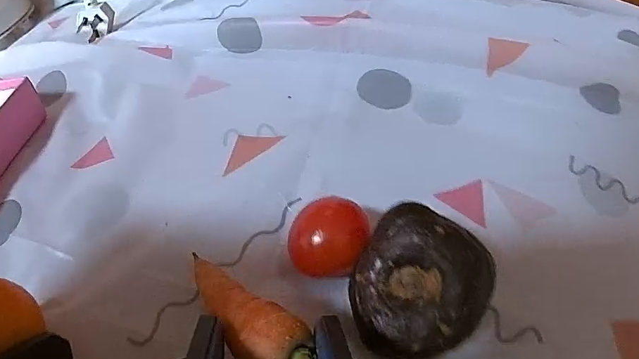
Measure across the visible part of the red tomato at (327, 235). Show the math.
True span ≈ 3.0 cm
Opposite edges: (307, 276), (346, 199)
Span in the image = sqrt((346 - 307)^2 + (276 - 199)^2) = 86 px
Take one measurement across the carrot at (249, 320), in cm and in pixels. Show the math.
True span ≈ 1.8 cm
Opposite edges: (231, 351), (264, 297)
Span in the image = sqrt((264 - 231)^2 + (351 - 297)^2) = 63 px
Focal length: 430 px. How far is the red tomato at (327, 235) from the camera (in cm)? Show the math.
Depth = focal length * true span / span in the image = 430 * 3.0 / 86 = 15.0 cm
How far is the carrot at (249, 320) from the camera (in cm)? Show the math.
Depth = focal length * true span / span in the image = 430 * 1.8 / 63 = 12.3 cm
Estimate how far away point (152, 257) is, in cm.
16.8
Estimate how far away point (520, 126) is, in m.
0.20
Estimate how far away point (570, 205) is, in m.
0.16
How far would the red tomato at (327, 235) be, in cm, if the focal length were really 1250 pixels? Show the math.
Depth = focal length * true span / span in the image = 1250 * 3.0 / 86 = 43.6 cm
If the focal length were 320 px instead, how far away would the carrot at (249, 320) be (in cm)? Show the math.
Depth = focal length * true span / span in the image = 320 * 1.8 / 63 = 9.1 cm
